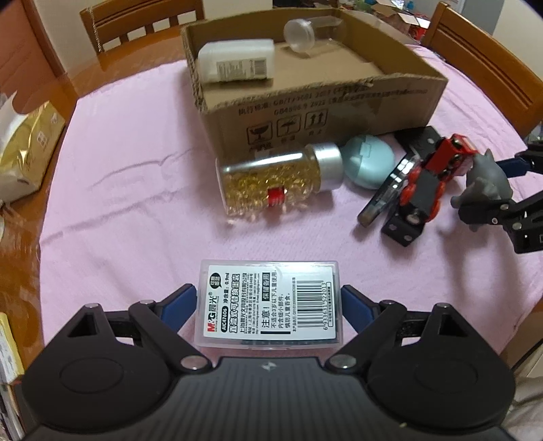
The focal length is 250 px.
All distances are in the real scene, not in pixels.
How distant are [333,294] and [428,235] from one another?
0.390ft

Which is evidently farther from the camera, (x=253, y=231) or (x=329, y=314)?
(x=253, y=231)

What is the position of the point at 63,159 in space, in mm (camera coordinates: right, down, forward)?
(-268, -89, 241)

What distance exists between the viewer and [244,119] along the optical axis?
16.5cm

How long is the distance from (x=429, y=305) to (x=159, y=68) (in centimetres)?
45.7

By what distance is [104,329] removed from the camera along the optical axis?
6.8 centimetres

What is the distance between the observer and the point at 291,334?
13.0cm

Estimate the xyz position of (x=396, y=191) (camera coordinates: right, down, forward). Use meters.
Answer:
(0.096, -0.028, 0.172)

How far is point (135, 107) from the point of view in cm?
27.1

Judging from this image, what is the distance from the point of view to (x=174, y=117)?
10.02 inches

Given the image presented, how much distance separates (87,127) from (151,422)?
0.37 metres

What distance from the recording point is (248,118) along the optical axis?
0.541 ft

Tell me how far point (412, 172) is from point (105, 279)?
261 mm

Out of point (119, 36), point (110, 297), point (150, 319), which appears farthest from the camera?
point (119, 36)

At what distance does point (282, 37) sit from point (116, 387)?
1.436 feet

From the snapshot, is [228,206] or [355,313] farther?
[228,206]

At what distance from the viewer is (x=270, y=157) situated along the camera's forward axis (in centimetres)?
17.6

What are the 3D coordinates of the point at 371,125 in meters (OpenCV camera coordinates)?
(0.099, -0.098, 0.214)

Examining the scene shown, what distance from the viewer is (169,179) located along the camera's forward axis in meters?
0.22

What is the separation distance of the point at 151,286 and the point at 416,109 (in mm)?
297

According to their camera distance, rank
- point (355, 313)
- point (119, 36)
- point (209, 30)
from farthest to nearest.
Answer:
point (119, 36), point (209, 30), point (355, 313)

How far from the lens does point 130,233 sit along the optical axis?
194 mm
